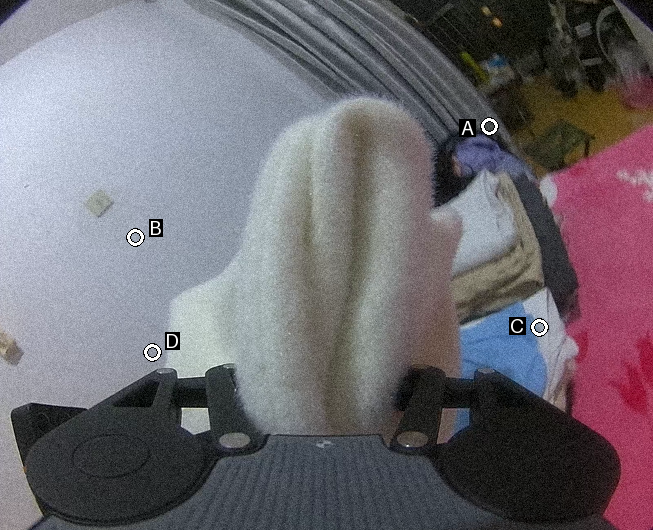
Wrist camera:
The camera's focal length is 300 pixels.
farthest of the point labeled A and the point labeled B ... The point labeled A
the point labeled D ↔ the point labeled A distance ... 160.6 cm
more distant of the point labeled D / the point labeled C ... The point labeled D
